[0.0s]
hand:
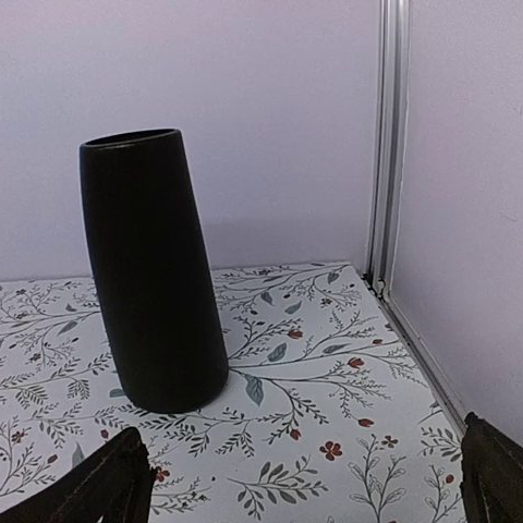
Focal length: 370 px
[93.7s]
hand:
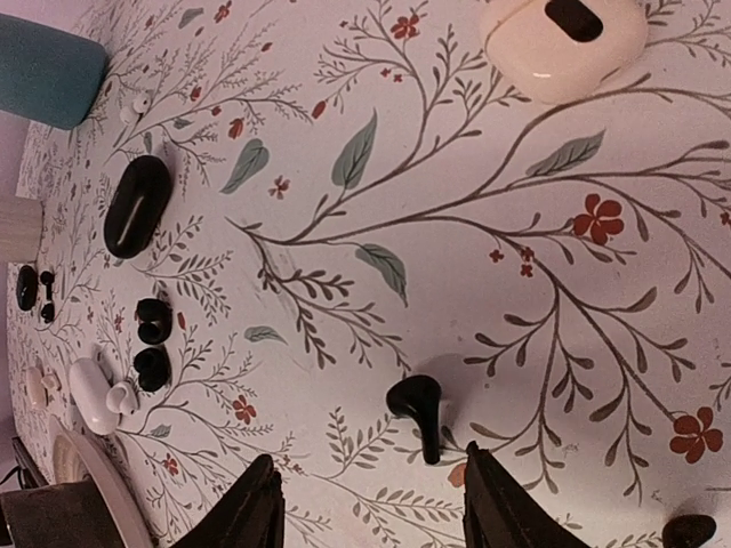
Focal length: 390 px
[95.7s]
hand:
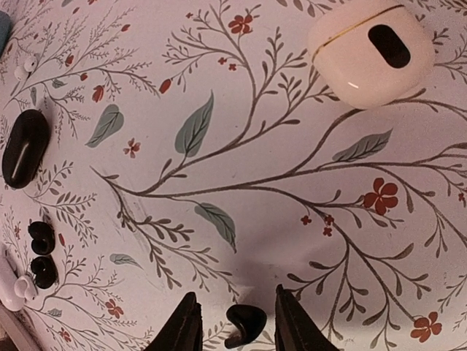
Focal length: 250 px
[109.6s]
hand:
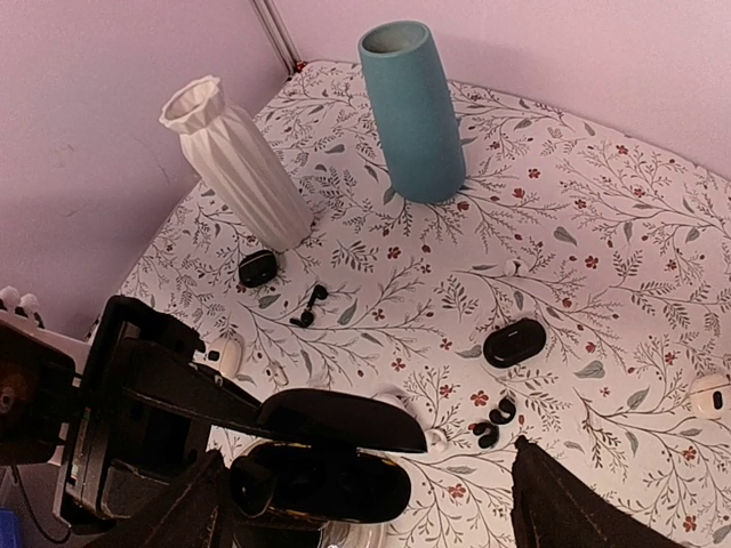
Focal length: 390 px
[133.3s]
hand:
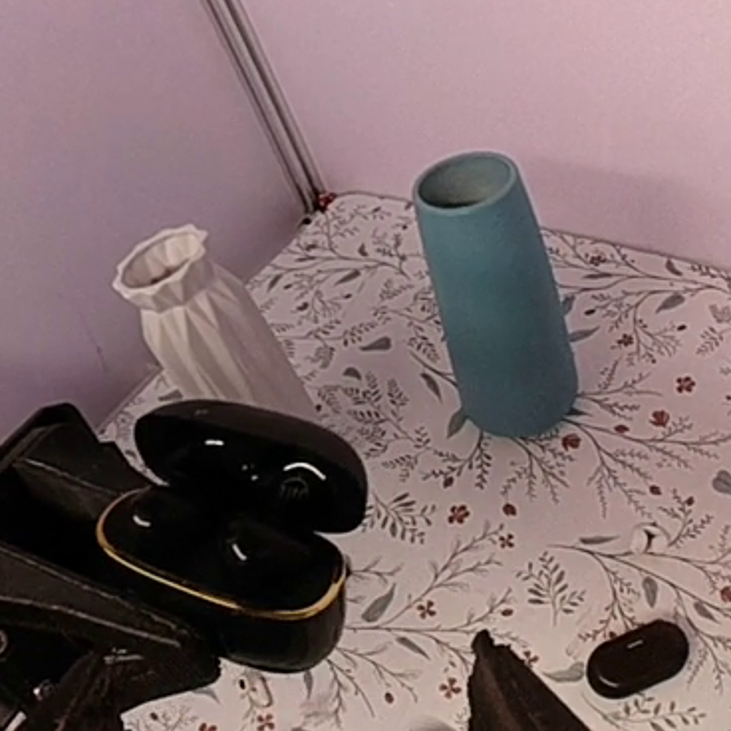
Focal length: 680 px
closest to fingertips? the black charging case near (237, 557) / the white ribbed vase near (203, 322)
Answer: The black charging case sits closer.
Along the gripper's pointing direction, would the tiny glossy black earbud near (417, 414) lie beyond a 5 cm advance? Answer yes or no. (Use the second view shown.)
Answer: no
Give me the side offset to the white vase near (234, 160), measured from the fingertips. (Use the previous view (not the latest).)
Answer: Something like 13.1 cm to the left.
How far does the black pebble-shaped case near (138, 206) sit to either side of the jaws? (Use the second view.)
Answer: Around 12.9 cm to the left.
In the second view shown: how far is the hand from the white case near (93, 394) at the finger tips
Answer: Looks like 23.1 cm.
